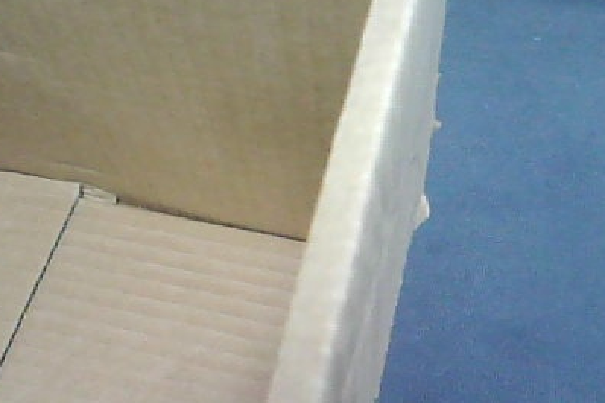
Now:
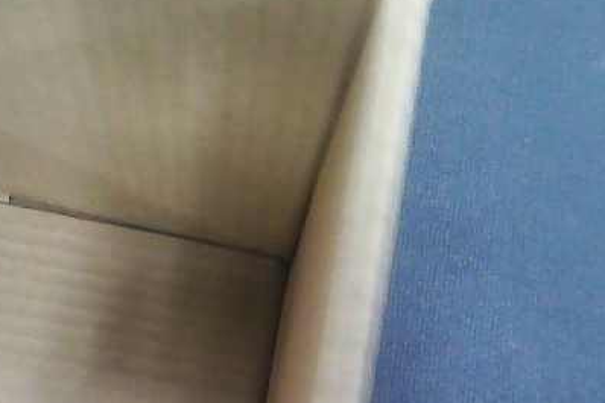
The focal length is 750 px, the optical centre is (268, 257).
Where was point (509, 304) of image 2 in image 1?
[571, 381]
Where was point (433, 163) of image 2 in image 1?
[518, 292]
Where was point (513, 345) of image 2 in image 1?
out of view
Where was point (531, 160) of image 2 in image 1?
[587, 294]
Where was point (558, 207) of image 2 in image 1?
out of view
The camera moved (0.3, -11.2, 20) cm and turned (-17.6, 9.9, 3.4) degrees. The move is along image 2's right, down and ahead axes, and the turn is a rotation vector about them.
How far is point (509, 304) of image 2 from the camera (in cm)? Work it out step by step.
In image 1: (571, 381)
Lens distortion: small
With the camera's turn undone = (571, 381) rotated by (17.6, -9.9, -3.4) degrees = (428, 134)
Shift in y = 134 - 304 = -170 px
Pixels from centre = 134 - 257 = -123 px
Depth = (focal length * move down - pixels from centre * move ahead) / shift = (750 * (-11.2) - (-123) * 20) / (-170) = (-8400 - (-2460)) / (-170) = -5940 / (-170) = 34.9 cm
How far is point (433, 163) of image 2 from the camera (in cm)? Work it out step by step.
In image 1: (518, 292)
Lens distortion: small
With the camera's turn undone = (518, 292) rotated by (17.6, -9.9, -3.4) degrees = (381, 49)
Shift in y = 49 - 163 = -114 px
Pixels from centre = 49 - 257 = -208 px
Depth = (focal length * move down - pixels from centre * move ahead) / shift = (750 * (-11.2) - (-208) * 20) / (-114) = (-8400 - (-4160)) / (-114) = -4240 / (-114) = 37.2 cm
